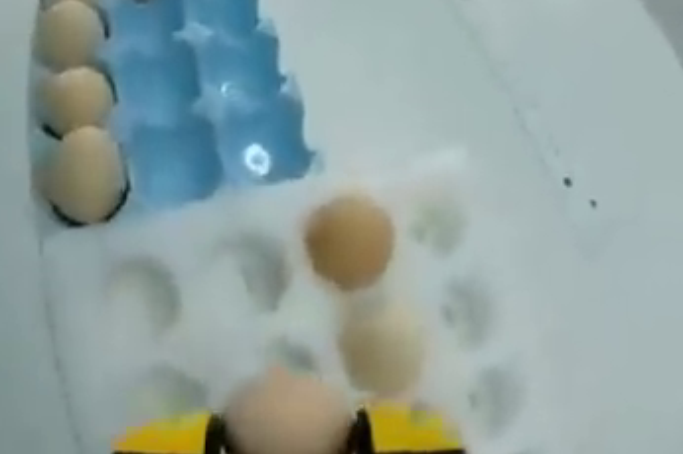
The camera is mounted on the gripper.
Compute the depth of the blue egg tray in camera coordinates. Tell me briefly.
20.0 cm, roughly.
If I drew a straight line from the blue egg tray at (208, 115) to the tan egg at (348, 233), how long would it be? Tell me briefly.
Around 9.0 cm, point to point.
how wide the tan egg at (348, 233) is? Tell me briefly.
Something like 4.0 cm.
